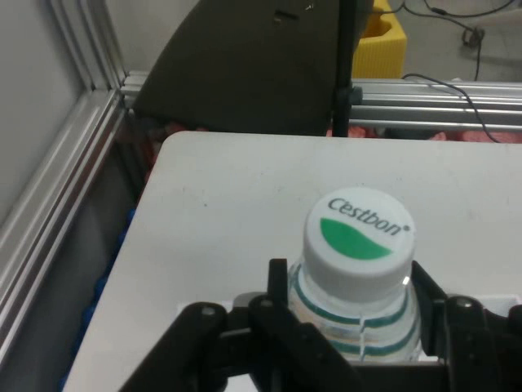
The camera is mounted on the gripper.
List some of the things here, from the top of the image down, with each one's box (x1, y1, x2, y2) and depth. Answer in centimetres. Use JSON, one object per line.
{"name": "yellow plastic bin", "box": [352, 0, 407, 78], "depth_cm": 88.9}
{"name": "black chair", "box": [133, 0, 373, 136], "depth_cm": 79.3}

